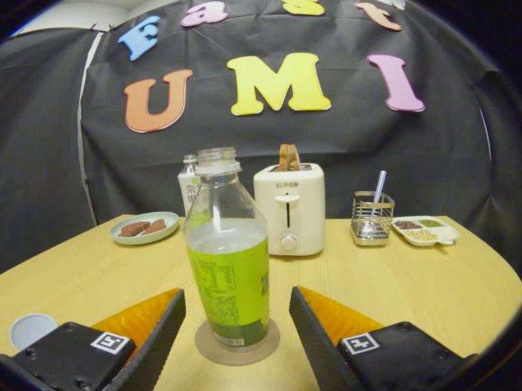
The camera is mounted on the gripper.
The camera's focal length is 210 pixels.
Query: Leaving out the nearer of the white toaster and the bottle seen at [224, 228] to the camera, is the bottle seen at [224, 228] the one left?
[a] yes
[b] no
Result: b
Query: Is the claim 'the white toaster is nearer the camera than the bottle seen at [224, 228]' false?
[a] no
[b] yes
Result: b
